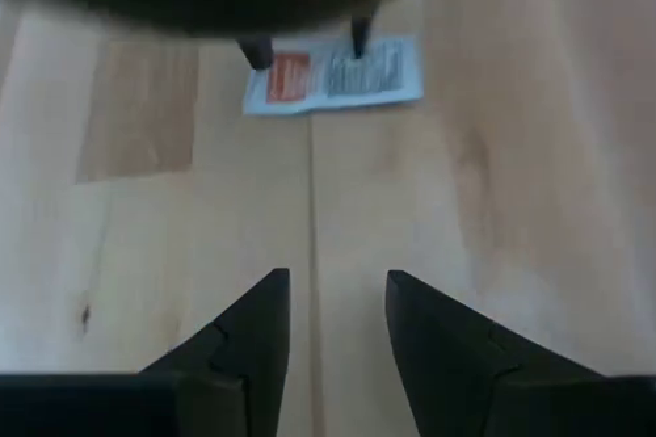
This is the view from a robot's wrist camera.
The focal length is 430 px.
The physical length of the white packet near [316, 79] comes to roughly 6 cm.
